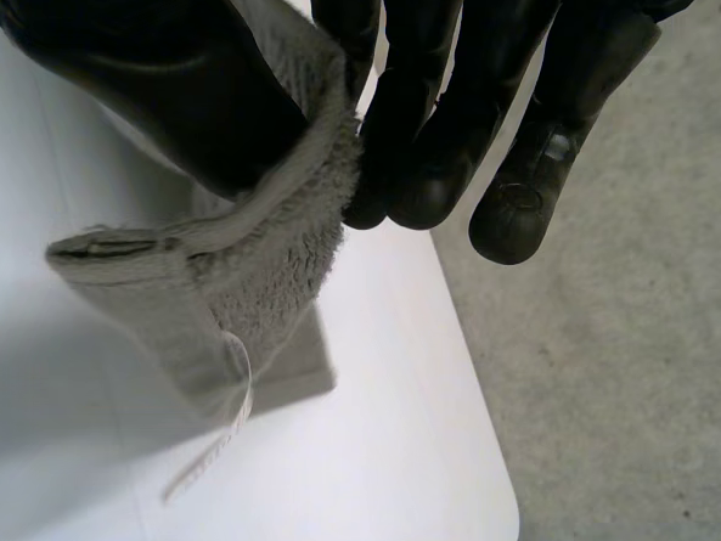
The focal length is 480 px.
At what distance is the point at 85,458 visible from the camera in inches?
10.11

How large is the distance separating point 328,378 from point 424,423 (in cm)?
17.5

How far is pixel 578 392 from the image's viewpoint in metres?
0.66

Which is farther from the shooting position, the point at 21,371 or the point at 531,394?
the point at 531,394

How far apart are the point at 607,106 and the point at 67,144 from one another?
0.60 metres

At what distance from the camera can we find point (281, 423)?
0.38m

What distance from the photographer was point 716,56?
0.55 m

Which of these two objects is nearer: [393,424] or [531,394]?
[393,424]

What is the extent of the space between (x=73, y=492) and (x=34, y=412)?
4.7cm

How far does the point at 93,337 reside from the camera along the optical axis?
281 millimetres

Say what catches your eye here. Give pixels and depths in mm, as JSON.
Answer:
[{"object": "small white label", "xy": [226, 439], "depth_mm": 328}]

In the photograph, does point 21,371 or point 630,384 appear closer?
point 21,371

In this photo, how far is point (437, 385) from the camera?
0.61m

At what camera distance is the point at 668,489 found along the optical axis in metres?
0.61

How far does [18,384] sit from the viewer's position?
243 mm

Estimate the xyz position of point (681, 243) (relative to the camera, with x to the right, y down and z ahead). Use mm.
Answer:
(389, -33, 580)

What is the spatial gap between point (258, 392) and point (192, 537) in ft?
0.36

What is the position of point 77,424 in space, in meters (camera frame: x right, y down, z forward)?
(-0.155, 0.084, 0.259)
